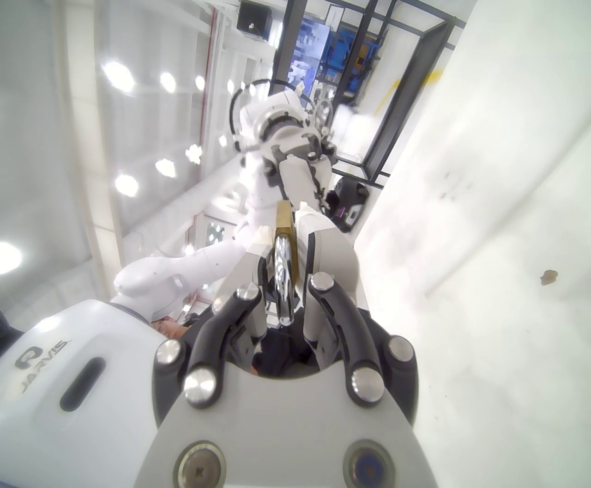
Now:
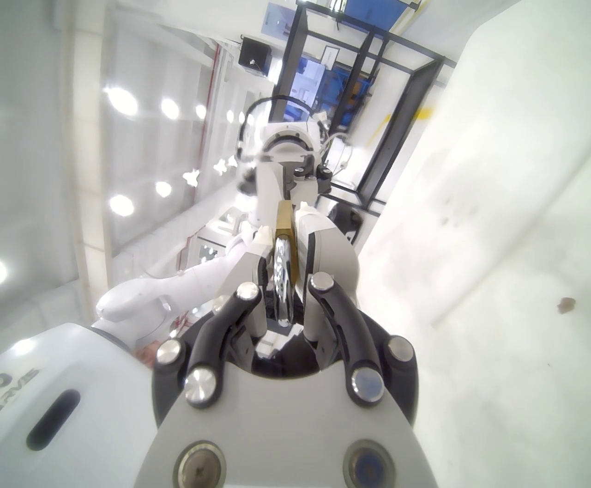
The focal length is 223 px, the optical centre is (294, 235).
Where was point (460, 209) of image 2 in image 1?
[458, 183]
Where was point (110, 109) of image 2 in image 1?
[108, 87]
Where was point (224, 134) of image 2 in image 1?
[225, 106]
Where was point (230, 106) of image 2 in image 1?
[230, 76]
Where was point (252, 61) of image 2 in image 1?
[251, 25]
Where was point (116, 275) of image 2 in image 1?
[128, 253]
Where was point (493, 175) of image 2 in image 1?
[493, 149]
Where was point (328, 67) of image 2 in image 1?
[334, 29]
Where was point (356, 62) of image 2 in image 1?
[362, 24]
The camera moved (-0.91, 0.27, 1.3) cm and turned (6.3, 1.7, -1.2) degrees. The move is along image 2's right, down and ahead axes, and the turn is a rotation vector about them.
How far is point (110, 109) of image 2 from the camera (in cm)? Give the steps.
Match in image 1: (108, 87)
Lens distortion: too large to triangulate
Estimated depth ≈ 327.3 cm
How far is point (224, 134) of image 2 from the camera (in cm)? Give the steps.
Match in image 1: (225, 106)
Lens distortion: small
With the camera's turn undone = (225, 106) rotated by (-6.3, -1.7, 1.2) degrees = (224, 135)
Shift in y = 135 - 134 = 1 px, too small to triangulate
Estimated depth ≈ 557.2 cm
